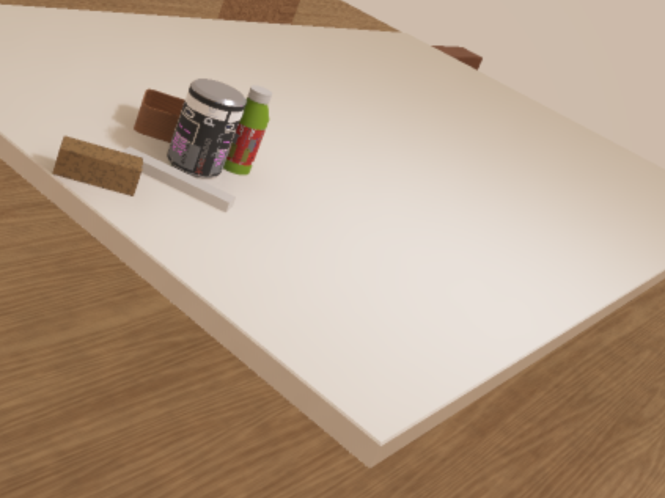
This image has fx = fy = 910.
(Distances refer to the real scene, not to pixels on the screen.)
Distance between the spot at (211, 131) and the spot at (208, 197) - 0.09 metres
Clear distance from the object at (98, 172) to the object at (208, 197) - 0.03 metres
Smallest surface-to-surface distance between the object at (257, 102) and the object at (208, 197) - 0.10 metres
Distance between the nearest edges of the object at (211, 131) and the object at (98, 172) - 0.09 metres
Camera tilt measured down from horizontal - 24 deg
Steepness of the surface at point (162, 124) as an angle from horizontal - 90 deg
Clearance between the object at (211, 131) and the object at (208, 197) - 0.03 metres
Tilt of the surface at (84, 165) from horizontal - 90 deg
